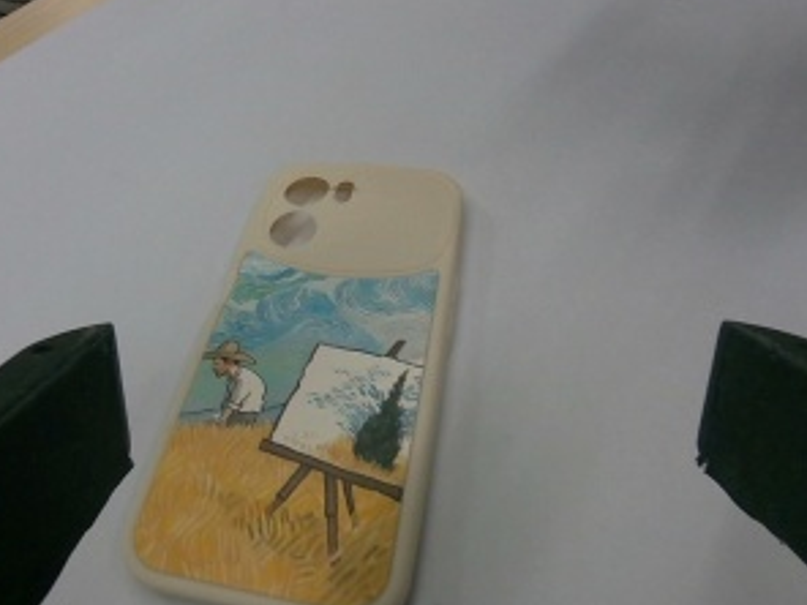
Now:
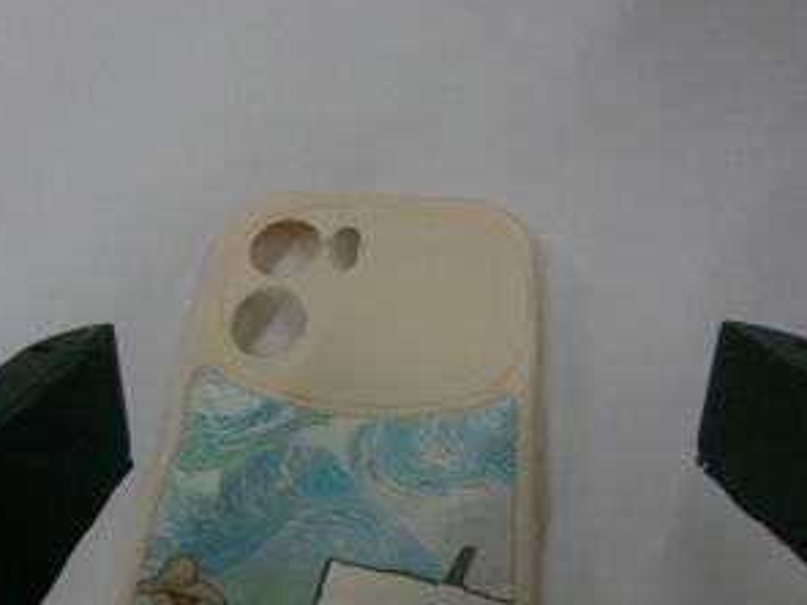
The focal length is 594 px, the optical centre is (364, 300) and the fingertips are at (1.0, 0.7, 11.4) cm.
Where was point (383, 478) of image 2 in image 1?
[354, 306]
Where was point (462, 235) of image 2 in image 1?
[418, 187]
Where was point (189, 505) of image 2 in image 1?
[237, 317]
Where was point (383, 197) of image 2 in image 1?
[370, 166]
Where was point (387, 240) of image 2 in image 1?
[371, 187]
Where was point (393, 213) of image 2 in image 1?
[376, 174]
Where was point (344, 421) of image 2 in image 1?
[334, 278]
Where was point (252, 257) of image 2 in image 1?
[285, 196]
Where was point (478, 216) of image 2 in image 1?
[429, 177]
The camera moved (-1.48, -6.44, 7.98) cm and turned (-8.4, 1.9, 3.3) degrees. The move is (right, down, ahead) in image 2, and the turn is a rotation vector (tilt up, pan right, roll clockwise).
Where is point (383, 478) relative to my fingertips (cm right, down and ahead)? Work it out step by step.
Match in image 1: (354, 306)
Lens distortion: small
Without the rotation = (354, 306) rotated by (8.4, -1.9, -3.3) degrees = (332, 220)
Shift in y = 220 − 478 = -258 px
Pixels from centre = 220 − 300 = -80 px
Depth = (focal length × move down − pixels from centre × move ahead) ÷ shift = (594 × (-6.44) − (-80) × 7.98) ÷ (-258) = (-3825.36 − (-638.4)) ÷ (-258) = -3186.96 ÷ (-258) = 12.4 cm
Right of the camera = (x − centre x) × depth ÷ focal length = (383 − 364) × 12.4 ÷ 594 = 0.4 cm
Down from the camera = (y − centre y) × depth ÷ focal length = (478 − 300) × 12.4 ÷ 594 = 3.7 cm
Offset = (right, down, depth) − fingertips = (0.4, 3.7, 12.4) − (1.0, 0.7, 11.4) = (-0.6, 3.0, 1.0) cm
Between the fingers? no
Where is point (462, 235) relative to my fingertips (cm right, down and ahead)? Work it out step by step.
Match in image 1: (418, 187)
Lens distortion: small
Without the rotation = (418, 187) rotated by (8.4, -1.9, -3.3) degrees = (391, 91)
Shift in y = 91 − 235 = -144 px
Pixels from centre = 91 − 300 = -209 px
Depth = (focal length × move down − pixels from centre × move ahead) ÷ shift = (594 × (-6.44) − (-209) × 7.98) ÷ (-144) = (-3825.36 − (-1667.82)) ÷ (-144) = -2157.54 ÷ (-144) = 15.0 cm
Right of the camera = (x − centre x) × depth ÷ focal length = (462 − 364) × 15.0 ÷ 594 = 2.5 cm
Down from the camera = (y − centre y) × depth ÷ focal length = (235 − 300) × 15.0 ÷ 594 = -1.6 cm
Offset = (right, down, depth) − fingertips = (2.5, -1.6, 15.0) − (1.0, 0.7, 11.4) = (1.5, -2.3, 3.6) cm
Between the fingers? no
